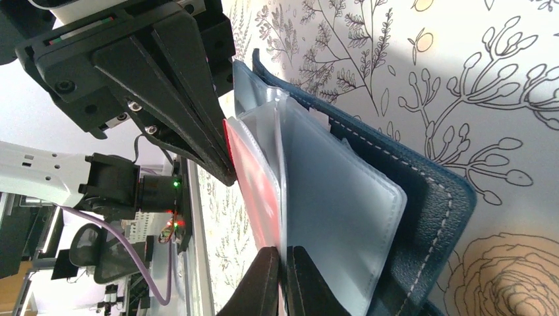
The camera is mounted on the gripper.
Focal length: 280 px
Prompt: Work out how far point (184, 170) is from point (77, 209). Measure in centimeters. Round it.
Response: About 16 cm

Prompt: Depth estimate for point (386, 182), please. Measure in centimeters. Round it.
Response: About 7 cm

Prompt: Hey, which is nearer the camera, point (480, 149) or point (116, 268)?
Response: Point (480, 149)

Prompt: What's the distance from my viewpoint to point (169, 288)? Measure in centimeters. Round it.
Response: About 46 cm

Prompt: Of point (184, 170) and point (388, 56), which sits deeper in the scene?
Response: Point (184, 170)

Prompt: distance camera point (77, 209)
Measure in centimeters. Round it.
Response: About 41 cm

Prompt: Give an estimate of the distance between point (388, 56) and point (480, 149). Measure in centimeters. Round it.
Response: About 6 cm

